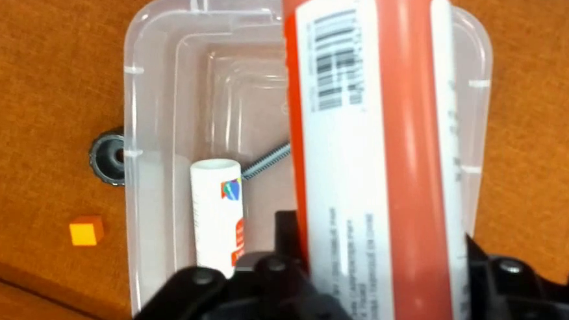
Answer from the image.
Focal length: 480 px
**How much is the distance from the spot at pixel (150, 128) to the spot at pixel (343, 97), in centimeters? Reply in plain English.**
A string stretched from the spot at pixel (150, 128) to the spot at pixel (343, 97) would measure 32 cm.

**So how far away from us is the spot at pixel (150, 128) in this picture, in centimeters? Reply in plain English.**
Seen from the camera, the spot at pixel (150, 128) lies at a depth of 41 cm.

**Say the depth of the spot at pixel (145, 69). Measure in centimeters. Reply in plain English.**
The z-distance from the camera to the spot at pixel (145, 69) is 39 cm.

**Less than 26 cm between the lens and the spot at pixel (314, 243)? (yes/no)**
yes

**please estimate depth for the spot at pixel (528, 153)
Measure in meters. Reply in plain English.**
The range from the camera to the spot at pixel (528, 153) is 0.51 m.

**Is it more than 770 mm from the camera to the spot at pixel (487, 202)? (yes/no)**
no

